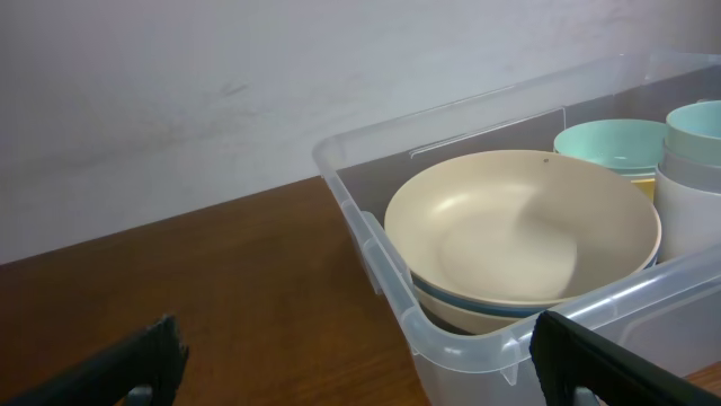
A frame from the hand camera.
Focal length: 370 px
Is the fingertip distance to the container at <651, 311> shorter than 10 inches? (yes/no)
yes
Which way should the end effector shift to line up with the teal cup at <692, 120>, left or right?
right
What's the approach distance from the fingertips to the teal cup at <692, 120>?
0.196 metres
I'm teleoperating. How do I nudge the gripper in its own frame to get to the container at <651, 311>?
right: 0.119 metres / down: 0.032 metres / forward: 0.043 metres
